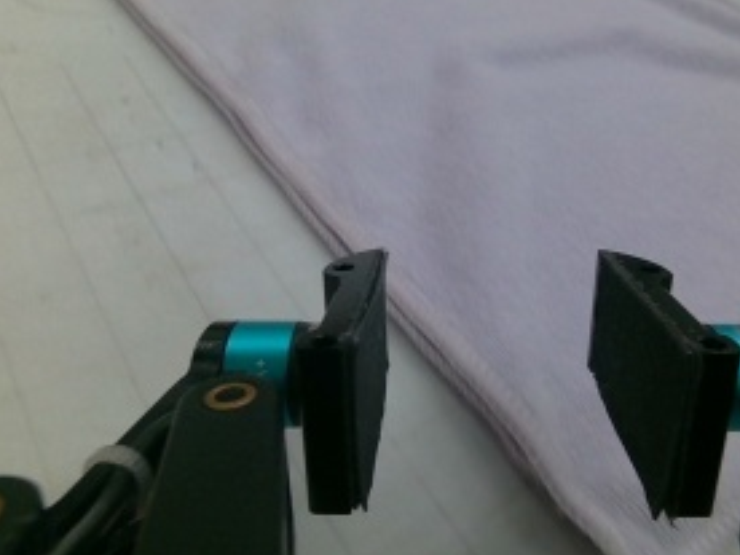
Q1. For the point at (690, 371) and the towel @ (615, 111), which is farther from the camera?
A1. The towel @ (615, 111)

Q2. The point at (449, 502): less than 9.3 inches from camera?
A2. Yes

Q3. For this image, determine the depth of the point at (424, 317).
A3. 152 millimeters

